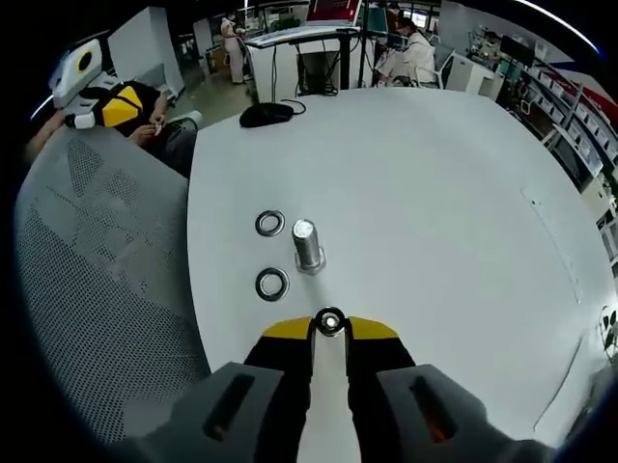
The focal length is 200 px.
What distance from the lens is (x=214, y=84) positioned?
2.984m

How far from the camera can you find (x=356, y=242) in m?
0.222

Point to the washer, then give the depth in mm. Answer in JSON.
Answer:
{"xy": [329, 320], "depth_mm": 122}

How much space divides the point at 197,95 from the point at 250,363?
14.507 feet

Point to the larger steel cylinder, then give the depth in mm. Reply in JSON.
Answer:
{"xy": [307, 243], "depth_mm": 156}

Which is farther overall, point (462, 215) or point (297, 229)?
point (462, 215)

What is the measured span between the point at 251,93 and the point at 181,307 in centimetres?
312.7

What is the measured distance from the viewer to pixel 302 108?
0.391 metres

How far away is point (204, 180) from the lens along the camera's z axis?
0.936 ft

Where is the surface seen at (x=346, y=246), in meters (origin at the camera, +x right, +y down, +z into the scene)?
(0.024, 0.018, 0.220)

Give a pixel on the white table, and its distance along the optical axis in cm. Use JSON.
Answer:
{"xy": [435, 193], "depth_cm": 25.7}

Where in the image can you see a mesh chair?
(98, 289)

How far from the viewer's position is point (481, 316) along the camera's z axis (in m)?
0.166

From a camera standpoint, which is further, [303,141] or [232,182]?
[303,141]

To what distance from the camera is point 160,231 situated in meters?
0.225

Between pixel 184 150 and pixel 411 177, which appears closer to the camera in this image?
pixel 411 177

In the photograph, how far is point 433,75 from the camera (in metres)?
1.468

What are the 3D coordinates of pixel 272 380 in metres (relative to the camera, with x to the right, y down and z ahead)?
(-0.016, 0.047, 0.050)

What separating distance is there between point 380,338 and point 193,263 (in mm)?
227

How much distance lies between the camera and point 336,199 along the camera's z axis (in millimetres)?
253

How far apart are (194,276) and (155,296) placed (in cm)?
7.8
